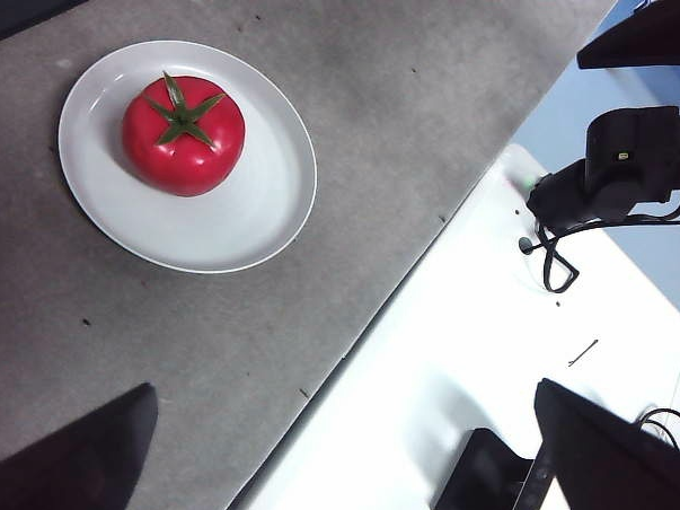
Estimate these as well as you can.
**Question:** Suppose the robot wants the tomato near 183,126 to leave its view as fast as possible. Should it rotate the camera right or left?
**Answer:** right

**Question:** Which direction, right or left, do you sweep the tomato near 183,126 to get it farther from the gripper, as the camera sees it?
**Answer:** left

